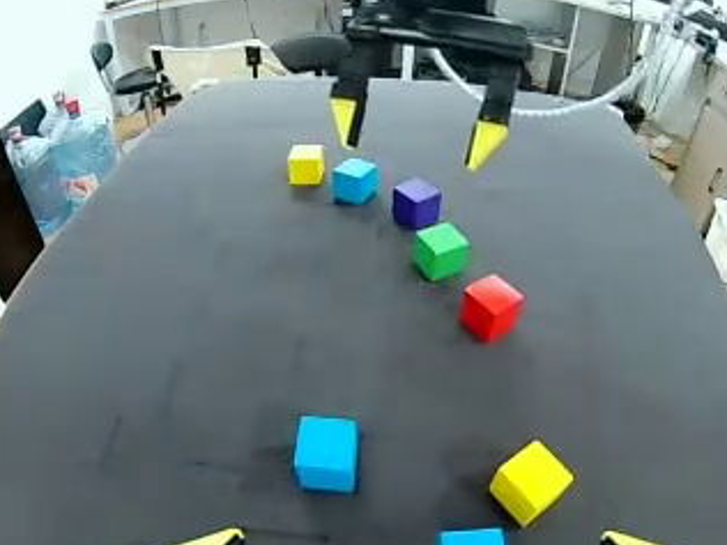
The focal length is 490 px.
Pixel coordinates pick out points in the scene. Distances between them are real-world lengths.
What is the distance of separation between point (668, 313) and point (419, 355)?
0.733ft

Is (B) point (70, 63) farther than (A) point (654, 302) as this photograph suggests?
Yes

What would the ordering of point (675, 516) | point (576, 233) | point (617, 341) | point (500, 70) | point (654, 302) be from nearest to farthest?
point (675, 516)
point (500, 70)
point (617, 341)
point (654, 302)
point (576, 233)

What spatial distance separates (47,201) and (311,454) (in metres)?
2.046

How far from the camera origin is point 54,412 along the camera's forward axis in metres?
0.290

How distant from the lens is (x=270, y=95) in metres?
0.699

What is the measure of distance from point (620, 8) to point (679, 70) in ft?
1.612

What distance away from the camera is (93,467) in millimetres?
258

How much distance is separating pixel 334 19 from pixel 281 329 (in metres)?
2.957

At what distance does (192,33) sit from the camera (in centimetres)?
293.6

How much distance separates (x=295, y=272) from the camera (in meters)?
0.388

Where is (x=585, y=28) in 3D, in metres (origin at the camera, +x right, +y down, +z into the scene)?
(1.280, -1.573, 2.496)

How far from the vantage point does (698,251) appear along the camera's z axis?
421 millimetres

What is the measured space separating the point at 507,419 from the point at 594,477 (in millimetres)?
67

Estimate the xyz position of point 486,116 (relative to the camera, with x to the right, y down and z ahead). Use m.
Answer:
(0.080, -0.109, 0.312)

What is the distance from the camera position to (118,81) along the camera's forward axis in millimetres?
2218

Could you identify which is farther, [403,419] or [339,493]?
[403,419]

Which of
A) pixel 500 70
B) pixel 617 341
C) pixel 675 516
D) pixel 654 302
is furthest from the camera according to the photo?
pixel 654 302

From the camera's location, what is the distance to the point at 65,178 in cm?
179.3

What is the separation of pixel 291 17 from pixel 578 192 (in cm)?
289.3

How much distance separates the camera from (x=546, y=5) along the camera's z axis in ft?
8.526

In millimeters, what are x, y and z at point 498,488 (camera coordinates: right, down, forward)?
(72, 116, 237)

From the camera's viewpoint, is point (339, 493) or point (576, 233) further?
point (576, 233)
